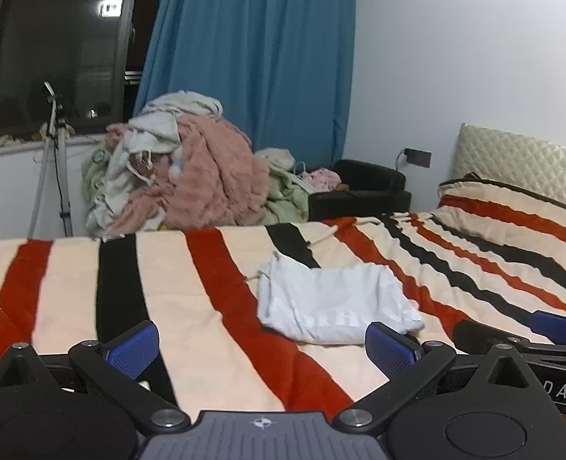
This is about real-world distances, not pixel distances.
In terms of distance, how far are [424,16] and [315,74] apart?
84.2cm

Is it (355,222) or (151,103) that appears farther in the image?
(151,103)

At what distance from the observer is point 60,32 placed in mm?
1235

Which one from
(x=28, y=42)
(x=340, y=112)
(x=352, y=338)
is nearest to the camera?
(x=352, y=338)

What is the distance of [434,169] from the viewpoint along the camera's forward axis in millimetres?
1634

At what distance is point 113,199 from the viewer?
121.0 centimetres

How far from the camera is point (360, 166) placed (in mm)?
2005

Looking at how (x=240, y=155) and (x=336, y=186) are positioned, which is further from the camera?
(x=336, y=186)

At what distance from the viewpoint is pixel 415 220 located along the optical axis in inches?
43.94

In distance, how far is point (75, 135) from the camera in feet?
4.70

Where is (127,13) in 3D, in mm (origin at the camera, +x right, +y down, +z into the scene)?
(-892, -1305, 1405)

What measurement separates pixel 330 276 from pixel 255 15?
69.63 inches

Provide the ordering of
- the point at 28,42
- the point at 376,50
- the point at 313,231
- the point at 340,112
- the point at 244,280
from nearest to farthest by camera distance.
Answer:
the point at 244,280
the point at 313,231
the point at 28,42
the point at 376,50
the point at 340,112

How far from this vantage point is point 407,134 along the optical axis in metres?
1.76

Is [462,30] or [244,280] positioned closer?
[244,280]

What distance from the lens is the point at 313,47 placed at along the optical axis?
6.200ft

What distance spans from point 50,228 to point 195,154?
36.01 inches

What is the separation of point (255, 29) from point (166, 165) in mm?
1105

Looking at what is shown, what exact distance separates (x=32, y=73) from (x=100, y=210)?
1.02 m

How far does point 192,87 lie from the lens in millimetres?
1621

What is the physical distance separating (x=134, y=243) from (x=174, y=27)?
1.43 metres

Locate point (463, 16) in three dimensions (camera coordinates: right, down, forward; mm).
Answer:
(986, -1152, 1225)

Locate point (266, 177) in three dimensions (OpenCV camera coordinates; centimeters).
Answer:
(-7.2, -24.0, 145.0)
